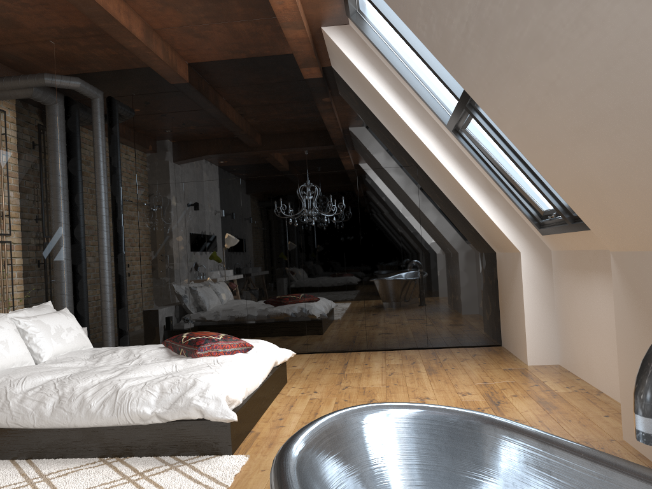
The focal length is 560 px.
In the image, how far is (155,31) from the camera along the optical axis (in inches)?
218

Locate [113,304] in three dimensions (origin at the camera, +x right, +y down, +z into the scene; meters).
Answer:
(-2.45, 0.69, 6.52)

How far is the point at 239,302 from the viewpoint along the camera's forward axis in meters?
6.37

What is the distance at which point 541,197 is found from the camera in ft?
14.5

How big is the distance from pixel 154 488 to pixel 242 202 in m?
4.05

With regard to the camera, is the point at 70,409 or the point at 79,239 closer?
the point at 70,409

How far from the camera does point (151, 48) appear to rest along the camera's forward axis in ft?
17.9

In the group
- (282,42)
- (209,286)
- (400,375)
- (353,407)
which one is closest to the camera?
(353,407)

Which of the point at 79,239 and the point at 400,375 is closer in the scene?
the point at 400,375

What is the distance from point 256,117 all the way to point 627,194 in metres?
4.69

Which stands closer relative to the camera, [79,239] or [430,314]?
[430,314]

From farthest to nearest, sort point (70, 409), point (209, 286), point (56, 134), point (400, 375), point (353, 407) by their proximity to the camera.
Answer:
point (209, 286) > point (56, 134) > point (400, 375) > point (70, 409) > point (353, 407)

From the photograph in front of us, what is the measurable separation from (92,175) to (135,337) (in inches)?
76.5

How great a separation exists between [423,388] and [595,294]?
1427 mm

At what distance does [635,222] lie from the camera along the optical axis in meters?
2.48

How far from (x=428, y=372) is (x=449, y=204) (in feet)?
6.61

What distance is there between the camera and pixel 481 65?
8.71 feet

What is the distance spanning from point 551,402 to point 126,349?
314 centimetres

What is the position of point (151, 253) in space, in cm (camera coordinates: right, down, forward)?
(-201, 11, 648)

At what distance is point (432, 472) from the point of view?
161 centimetres

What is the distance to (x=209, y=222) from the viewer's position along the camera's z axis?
21.0ft

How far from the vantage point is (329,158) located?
6290 millimetres

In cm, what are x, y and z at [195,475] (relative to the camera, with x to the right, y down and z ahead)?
(-65, 115, 280)
